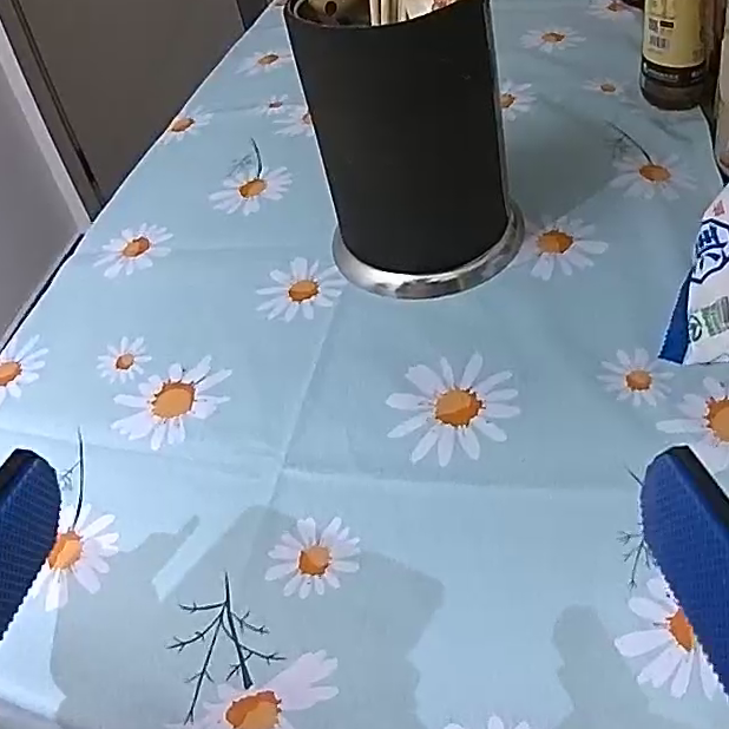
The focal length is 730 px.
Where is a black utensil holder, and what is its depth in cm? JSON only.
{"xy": [402, 100], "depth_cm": 34.7}
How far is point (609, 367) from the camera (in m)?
0.345
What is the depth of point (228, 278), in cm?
46.5
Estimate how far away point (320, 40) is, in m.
0.339
